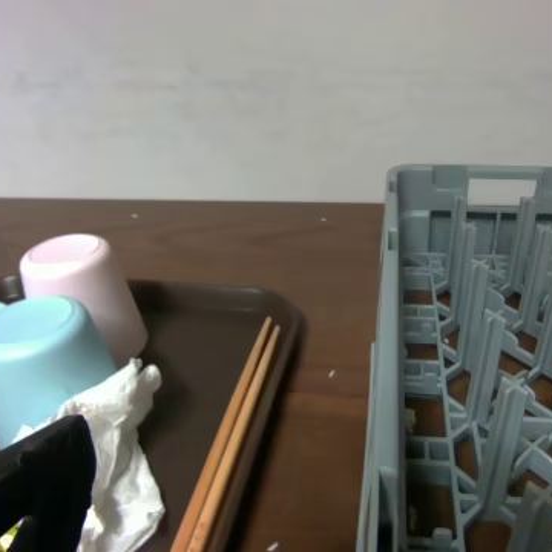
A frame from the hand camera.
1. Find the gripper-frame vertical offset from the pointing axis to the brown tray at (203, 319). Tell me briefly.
It's 13.1 centimeters down.
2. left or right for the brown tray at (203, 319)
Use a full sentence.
From the hand's current position, the brown tray at (203, 319) is to the left.
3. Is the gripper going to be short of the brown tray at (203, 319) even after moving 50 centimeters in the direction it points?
no
